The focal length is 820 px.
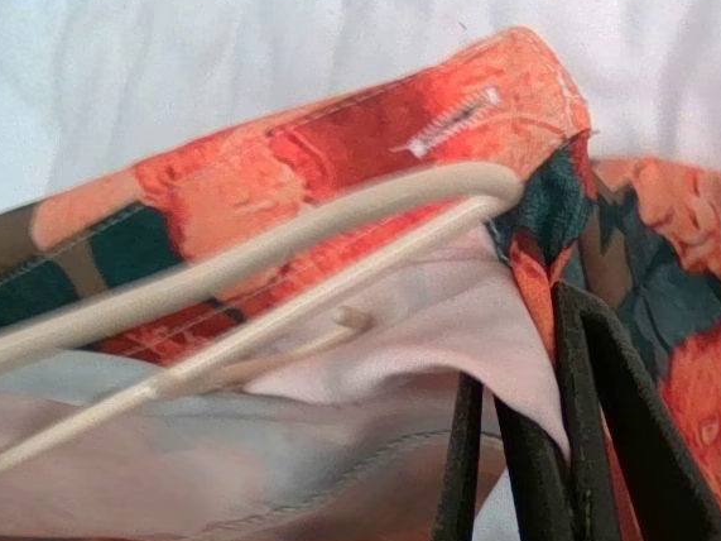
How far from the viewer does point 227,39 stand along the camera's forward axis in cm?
34.4

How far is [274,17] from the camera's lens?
321mm

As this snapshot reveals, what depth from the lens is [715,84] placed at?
0.213 meters

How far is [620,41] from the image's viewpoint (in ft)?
0.758

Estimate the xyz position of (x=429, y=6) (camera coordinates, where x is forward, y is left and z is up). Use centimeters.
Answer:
(27.2, -2.3, 8.5)

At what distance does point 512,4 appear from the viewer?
25.3 cm

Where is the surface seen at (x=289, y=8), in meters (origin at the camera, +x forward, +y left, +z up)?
(0.314, 0.025, 0.095)

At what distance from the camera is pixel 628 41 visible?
9.03 inches

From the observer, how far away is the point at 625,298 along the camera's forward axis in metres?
0.227

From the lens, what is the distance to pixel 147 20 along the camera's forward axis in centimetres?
38.3

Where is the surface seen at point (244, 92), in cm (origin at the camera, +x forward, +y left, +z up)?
(34.0, 4.5, 7.0)

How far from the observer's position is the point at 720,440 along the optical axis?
0.212m
